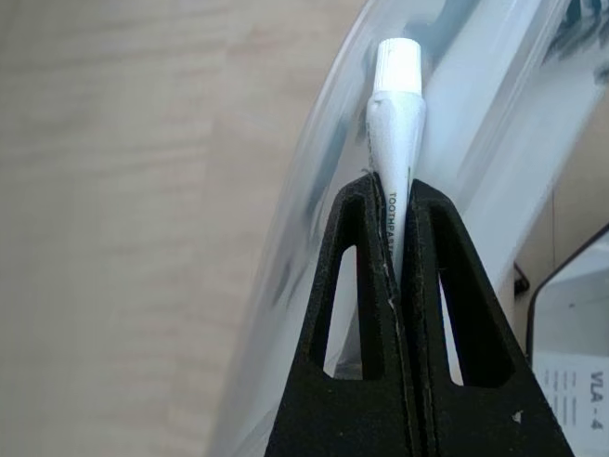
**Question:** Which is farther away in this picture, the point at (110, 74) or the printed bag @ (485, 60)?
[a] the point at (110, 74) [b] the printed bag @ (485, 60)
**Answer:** a

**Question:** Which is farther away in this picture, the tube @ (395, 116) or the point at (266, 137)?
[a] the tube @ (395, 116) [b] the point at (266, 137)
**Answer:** b

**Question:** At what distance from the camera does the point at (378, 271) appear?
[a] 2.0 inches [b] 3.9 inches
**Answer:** b

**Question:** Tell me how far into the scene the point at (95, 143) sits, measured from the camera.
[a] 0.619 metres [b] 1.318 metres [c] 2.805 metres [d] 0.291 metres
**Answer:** d

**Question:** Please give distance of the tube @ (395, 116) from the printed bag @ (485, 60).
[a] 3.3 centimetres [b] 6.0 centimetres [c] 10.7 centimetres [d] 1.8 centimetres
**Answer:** a

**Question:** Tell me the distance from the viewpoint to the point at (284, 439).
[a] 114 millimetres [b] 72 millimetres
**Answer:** b

